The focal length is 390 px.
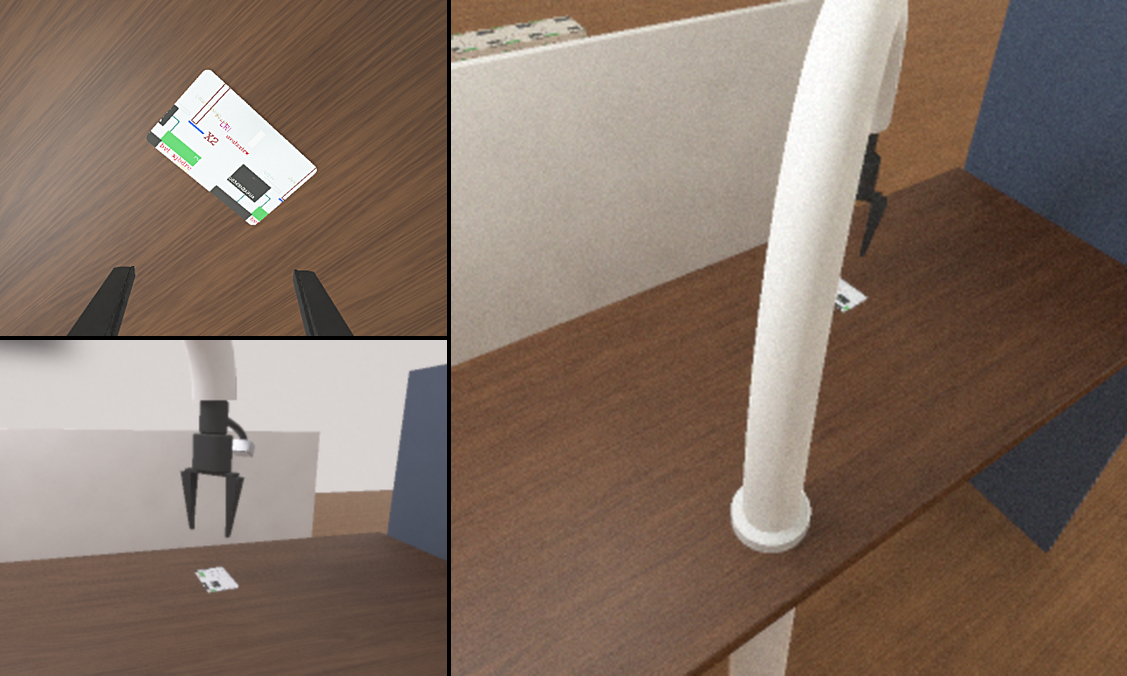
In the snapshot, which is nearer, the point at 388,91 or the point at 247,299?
the point at 388,91

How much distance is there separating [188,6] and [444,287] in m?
0.24

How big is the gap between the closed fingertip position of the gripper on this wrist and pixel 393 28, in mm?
145

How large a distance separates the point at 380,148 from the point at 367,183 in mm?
22

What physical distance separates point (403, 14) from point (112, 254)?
0.715 feet

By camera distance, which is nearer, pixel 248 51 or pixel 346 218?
pixel 248 51

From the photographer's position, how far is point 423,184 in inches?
9.04

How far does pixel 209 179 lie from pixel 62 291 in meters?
0.14

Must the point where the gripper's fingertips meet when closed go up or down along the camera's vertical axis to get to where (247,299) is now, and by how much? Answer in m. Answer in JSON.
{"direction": "down", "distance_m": 0.050}

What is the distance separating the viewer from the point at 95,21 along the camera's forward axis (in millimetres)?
197

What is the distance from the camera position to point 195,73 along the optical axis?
0.677 ft

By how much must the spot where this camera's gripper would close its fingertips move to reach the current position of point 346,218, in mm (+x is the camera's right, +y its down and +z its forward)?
(79, -10, 88)

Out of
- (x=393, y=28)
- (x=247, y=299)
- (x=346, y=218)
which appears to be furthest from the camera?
(x=247, y=299)

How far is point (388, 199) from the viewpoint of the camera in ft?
0.77

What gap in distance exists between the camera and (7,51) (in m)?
0.20

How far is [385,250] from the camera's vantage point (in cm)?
25.0

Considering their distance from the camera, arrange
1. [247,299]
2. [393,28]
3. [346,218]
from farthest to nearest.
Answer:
[247,299], [346,218], [393,28]

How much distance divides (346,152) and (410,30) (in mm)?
69

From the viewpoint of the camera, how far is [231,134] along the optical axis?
0.22m

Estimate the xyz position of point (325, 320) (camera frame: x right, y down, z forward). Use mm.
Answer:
(33, 49, 126)

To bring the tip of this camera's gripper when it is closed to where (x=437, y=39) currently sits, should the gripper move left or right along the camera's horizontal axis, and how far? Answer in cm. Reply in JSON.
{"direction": "right", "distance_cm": 11.0}

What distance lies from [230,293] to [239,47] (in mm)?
163

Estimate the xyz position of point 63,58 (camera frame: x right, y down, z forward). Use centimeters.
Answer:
(-8.4, -5.7, 20.5)

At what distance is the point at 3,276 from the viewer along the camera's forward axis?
27.0cm

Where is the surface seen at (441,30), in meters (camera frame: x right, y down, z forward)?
(0.108, -0.067, 0.193)

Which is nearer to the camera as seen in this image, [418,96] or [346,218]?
[418,96]

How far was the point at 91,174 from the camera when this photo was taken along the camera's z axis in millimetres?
234
